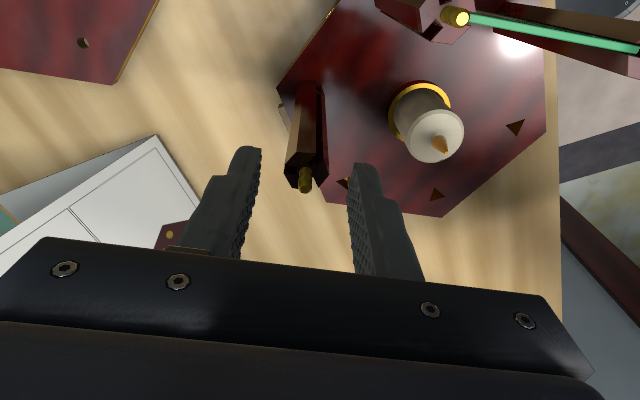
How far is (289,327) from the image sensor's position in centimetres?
6.4

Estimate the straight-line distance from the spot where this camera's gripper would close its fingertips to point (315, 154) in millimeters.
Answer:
19

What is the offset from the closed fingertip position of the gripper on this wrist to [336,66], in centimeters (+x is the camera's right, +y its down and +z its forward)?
(1.9, -8.8, 10.4)

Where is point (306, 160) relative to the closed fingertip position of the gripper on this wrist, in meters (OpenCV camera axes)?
(0.000, -0.006, 0.001)

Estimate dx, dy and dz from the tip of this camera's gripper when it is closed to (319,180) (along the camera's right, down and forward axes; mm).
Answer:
(6, 3, 6)

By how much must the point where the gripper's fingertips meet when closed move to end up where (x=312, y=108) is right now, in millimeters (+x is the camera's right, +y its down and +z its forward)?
(2, -43, 52)

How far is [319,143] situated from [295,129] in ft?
0.057

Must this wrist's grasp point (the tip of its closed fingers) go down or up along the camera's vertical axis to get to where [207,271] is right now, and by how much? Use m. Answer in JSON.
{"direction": "down", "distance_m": 0.026}

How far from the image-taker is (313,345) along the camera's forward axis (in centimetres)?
6.3

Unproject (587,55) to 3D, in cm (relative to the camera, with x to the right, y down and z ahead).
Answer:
(12.3, -6.6, 16.4)

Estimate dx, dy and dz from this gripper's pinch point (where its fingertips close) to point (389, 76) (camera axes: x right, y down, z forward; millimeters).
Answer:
(59, -82, 108)

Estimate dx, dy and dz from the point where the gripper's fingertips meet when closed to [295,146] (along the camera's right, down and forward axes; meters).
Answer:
(-0.005, -0.013, 0.005)

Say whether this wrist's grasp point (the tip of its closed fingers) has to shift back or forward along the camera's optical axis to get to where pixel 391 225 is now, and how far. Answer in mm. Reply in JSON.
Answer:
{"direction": "back", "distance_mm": 43}

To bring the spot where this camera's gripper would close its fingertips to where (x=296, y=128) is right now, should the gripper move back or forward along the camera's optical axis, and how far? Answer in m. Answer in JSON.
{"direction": "forward", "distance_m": 0.027}

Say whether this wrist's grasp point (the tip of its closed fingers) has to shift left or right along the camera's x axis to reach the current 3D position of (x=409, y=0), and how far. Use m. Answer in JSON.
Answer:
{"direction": "right", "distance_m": 0.044}

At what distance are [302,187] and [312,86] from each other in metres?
0.129

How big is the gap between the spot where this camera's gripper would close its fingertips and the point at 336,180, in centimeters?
15.8

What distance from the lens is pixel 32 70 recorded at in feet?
0.954

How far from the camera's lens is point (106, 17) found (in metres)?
0.271

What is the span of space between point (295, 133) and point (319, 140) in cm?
1.3
